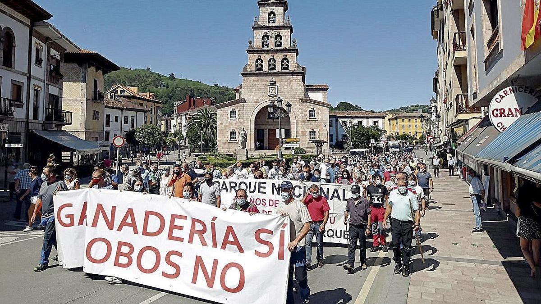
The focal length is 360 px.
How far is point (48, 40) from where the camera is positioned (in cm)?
2583

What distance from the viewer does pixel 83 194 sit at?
6672 millimetres

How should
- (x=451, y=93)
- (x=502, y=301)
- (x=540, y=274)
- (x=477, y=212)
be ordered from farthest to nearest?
(x=451, y=93) > (x=477, y=212) > (x=540, y=274) > (x=502, y=301)

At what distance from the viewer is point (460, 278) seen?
6.52 m

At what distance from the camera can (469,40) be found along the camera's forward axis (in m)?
13.6

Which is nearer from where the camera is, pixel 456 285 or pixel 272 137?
pixel 456 285

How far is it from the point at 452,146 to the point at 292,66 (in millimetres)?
31738

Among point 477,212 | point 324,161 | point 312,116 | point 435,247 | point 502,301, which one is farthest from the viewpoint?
point 312,116

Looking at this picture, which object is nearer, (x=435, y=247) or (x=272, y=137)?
(x=435, y=247)

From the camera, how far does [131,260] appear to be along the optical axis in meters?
6.12

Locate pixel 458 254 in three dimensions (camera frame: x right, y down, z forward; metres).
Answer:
(4.23, 2.32, 8.03)

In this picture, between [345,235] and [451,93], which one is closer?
[345,235]

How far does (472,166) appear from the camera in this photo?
400 inches

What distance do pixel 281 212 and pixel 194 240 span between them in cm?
147

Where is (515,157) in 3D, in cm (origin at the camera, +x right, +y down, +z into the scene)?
(371, 9, 539)

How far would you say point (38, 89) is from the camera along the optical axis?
24625 millimetres

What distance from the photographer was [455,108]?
21562 mm

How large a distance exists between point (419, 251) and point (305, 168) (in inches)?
244

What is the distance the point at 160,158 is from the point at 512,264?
123ft

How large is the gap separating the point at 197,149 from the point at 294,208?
5717 centimetres

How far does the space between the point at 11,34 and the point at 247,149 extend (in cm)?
3454

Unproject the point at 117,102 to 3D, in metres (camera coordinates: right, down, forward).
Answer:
(-24.07, -7.87, 56.06)

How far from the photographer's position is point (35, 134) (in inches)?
945
